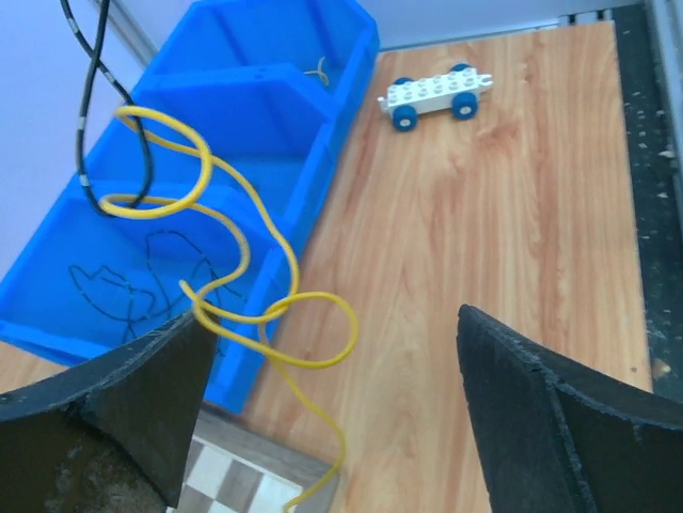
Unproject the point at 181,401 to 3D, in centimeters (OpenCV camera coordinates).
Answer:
(-4.0, 3.7, 11.6)

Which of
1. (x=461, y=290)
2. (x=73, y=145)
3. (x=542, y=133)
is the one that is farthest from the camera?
(x=73, y=145)

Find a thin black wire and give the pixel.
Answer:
(80, 150)

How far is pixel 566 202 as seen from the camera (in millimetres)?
408

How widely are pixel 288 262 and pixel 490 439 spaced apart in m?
0.308

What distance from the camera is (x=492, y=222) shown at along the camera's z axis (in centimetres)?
41.9

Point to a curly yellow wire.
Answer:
(290, 257)

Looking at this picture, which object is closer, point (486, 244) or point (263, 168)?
point (486, 244)

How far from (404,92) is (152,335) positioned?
1.490 feet

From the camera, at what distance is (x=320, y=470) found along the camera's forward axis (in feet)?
1.076

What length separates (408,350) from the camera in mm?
381

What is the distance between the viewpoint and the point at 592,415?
2.84 inches

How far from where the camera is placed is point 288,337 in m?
0.422

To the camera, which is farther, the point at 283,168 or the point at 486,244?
the point at 283,168

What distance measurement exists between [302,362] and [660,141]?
377 mm

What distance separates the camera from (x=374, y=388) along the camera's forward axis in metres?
0.373

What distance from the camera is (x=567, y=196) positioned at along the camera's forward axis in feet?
1.347

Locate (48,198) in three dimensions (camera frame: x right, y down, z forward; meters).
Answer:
(-0.412, -0.082, 0.642)

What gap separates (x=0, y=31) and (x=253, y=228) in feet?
1.577
